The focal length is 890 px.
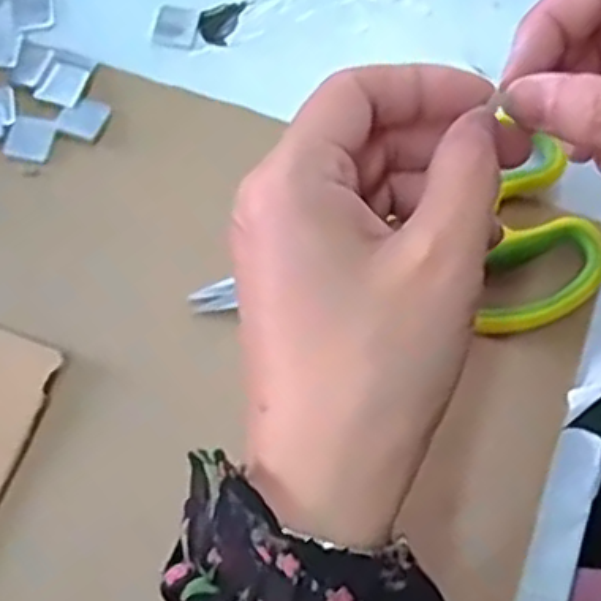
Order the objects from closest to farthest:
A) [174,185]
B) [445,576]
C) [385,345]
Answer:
[385,345] < [445,576] < [174,185]

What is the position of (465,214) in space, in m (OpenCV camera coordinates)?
(0.045, -0.024, 0.240)

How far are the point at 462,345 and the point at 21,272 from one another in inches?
8.90

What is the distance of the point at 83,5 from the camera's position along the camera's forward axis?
0.433m

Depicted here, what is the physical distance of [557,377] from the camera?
36.6 cm

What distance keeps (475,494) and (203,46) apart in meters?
0.241

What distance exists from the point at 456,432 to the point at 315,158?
0.164m

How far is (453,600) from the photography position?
34.4 cm

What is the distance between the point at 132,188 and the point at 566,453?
0.216 metres

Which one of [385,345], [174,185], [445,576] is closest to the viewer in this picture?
[385,345]

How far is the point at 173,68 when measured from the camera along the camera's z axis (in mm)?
419

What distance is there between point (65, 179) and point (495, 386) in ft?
0.688

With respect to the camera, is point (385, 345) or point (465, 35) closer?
point (385, 345)

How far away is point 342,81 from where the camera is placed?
0.846ft

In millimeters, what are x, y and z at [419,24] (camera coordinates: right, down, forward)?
(58, -135, 425)

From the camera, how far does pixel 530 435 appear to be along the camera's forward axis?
361 mm

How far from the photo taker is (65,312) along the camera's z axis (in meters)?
0.378

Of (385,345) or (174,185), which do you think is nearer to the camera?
(385,345)

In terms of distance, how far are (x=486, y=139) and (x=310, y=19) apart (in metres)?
0.194

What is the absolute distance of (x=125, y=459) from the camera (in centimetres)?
36.1

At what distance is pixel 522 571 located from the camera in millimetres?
347

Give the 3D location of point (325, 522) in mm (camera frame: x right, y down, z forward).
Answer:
(6, 54, 220)

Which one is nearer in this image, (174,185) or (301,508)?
(301,508)
